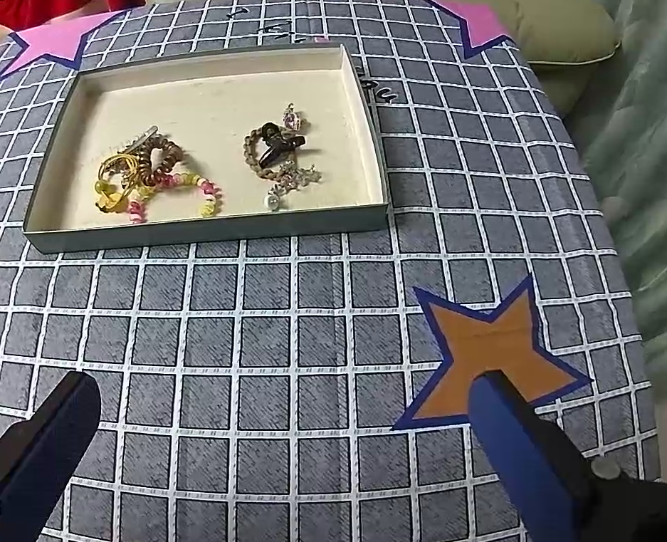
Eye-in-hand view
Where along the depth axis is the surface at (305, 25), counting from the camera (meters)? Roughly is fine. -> 0.47 meters
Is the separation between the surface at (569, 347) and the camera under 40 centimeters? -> Yes
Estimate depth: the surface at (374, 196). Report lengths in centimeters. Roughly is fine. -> 35 centimeters
